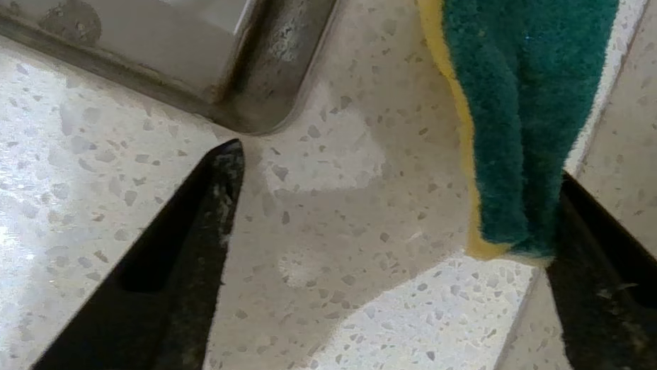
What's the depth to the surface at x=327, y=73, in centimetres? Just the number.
13
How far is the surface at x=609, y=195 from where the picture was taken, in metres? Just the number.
0.14
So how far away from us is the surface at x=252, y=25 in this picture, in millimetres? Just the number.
317
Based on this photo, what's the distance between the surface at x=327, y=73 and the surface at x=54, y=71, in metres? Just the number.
0.07
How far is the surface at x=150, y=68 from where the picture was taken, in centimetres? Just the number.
31
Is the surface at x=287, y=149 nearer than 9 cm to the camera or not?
no
